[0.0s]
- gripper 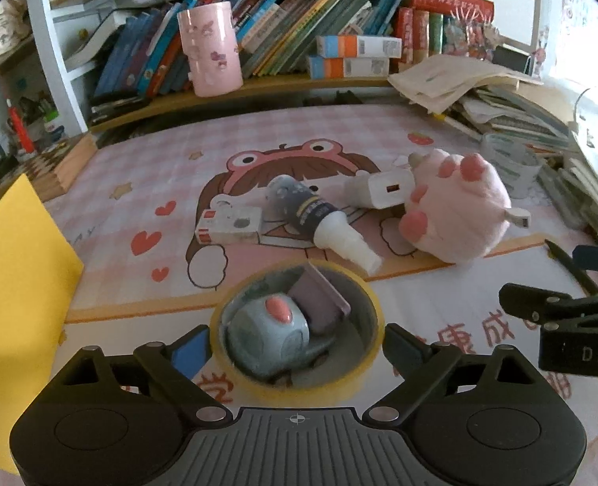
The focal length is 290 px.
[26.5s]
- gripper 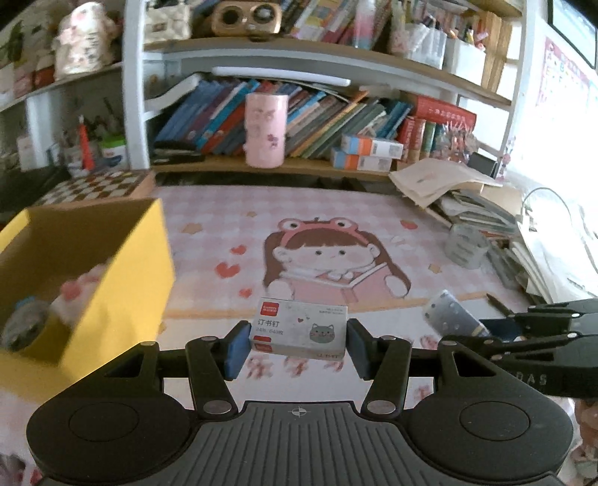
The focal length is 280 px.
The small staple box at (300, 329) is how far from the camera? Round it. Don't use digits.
Thirteen centimetres
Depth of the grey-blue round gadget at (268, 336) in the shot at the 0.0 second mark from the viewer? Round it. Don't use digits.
Thirteen centimetres
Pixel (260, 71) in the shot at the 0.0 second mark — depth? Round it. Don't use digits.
Forty-eight centimetres
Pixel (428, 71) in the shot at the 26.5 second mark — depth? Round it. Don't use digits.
Forty-seven centimetres
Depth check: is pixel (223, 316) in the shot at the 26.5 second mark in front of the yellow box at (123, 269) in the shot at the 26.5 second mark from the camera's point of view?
No
